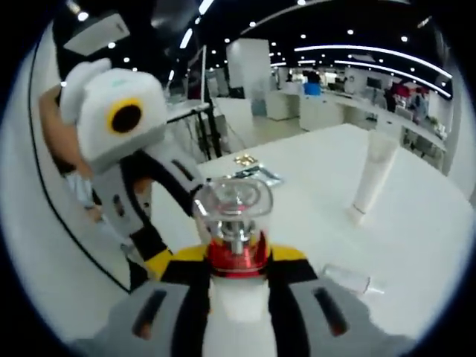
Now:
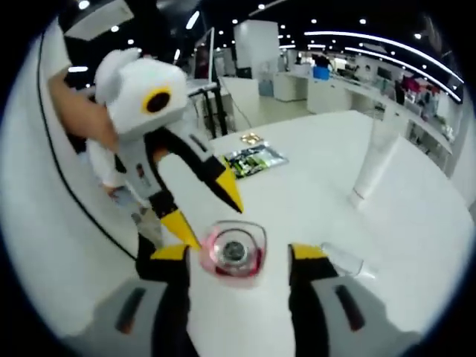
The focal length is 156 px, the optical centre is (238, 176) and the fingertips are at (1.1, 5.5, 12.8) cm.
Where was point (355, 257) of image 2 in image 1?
[361, 275]
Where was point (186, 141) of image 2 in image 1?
[168, 168]
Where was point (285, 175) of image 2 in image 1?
[283, 196]
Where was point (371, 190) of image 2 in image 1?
[372, 204]
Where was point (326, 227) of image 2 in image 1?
[329, 247]
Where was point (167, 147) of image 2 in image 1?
[150, 176]
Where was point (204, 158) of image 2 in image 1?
[190, 188]
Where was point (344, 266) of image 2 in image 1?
[349, 285]
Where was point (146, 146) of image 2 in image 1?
[123, 174]
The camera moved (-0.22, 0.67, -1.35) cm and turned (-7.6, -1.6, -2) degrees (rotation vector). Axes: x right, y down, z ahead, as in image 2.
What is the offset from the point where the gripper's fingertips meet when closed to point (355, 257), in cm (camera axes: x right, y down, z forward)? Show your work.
In image 1: (361, 275)
Lens distortion: too large to triangulate
Depth ≈ 16.4 cm
Right of the camera ≈ 17.9 cm
Down from the camera ≈ 12.4 cm
From the fingertips = (right, down, depth) - fingertips = (17.9, 12.4, 16.4) - (1.1, 5.5, 12.8) = (16.8, 6.9, 3.6) cm
Would closing now pinch that exact spot? no
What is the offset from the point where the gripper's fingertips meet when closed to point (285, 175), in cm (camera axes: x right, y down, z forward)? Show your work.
In image 1: (283, 196)
Lens distortion: small
Corrected for the turn = (283, 196) rotated by (7.6, 1.6, 2) degrees = (287, 177)
Shift in x = 287 - 285 = 2 px, too small to triangulate
Depth ≈ 36.2 cm
Right of the camera ≈ 11.2 cm
Down from the camera ≈ -0.4 cm
From the fingertips = (right, down, depth) - fingertips = (11.2, -0.4, 36.2) - (1.1, 5.5, 12.8) = (10.1, -5.9, 23.4) cm
Would closing now pinch that exact spot? no
